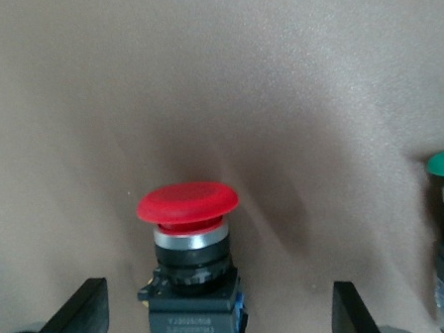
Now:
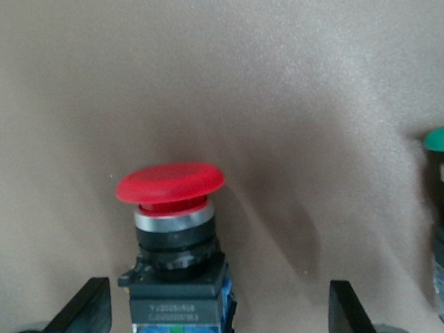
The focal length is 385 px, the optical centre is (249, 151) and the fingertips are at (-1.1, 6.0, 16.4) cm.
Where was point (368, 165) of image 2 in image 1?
[374, 185]
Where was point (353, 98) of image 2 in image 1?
[360, 122]
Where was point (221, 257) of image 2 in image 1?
[234, 271]
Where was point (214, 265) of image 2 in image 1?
[229, 280]
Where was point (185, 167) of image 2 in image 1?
[202, 188]
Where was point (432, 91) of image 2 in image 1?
[435, 116]
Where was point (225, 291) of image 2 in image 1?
[239, 305]
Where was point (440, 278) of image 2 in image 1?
[442, 294]
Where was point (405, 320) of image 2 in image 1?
[408, 328]
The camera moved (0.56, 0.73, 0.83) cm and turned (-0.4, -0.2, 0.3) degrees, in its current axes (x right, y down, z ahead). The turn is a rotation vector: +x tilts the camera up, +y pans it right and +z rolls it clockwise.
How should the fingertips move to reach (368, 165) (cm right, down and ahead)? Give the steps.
Match in image 1: (374, 185)
Lens distortion: small
Corrected for the turn = (374, 185) rotated by (0.4, 0.2, -0.3) degrees = (376, 182)
Parallax in y = 182 − 165 = 17 px
Pixels from centre = 182 − 151 = 31 px
Depth = (focal length × move down − pixels from centre × move ahead) ÷ parallax = (385 × 0.73 − 31 × 0.83) ÷ 17 = (281.05 − 25.73) ÷ 17 = 255.32 ÷ 17 = 15.0 cm
Right of the camera = (x − centre x) × depth ÷ focal length = (368 − 249) × 15.0 ÷ 385 = 4.6 cm
Down from the camera = (y − centre y) × depth ÷ focal length = (165 − 151) × 15.0 ÷ 385 = 0.5 cm
Offset = (right, down, depth) − fingertips = (4.6, 0.5, 15.0) − (-1.1, 6.0, 16.4) = (5.7, -5.5, -1.4) cm
Is that point where the fingertips would close? no
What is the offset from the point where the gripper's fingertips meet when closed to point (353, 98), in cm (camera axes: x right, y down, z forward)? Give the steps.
Match in image 1: (360, 122)
Lens distortion: small
Corrected for the turn = (360, 122) rotated by (0.4, 0.2, -0.3) degrees = (361, 119)
Parallax in y = 119 − 98 = 21 px
Pixels from centre = 119 − 151 = -32 px
Depth = (focal length × move down − pixels from centre × move ahead) ÷ parallax = (385 × 0.73 − (-32) × 0.83) ÷ 21 = (281.05 − (-26.56)) ÷ 21 = 307.61 ÷ 21 = 14.6 cm
Right of the camera = (x − centre x) × depth ÷ focal length = (353 − 249) × 14.6 ÷ 385 = 3.9 cm
Down from the camera = (y − centre y) × depth ÷ focal length = (98 − 151) × 14.6 ÷ 385 = -2.0 cm
Offset = (right, down, depth) − fingertips = (3.9, -2.0, 14.6) − (-1.1, 6.0, 16.4) = (5.0, -8.0, -1.8) cm
Is that point where the fingertips would close? no
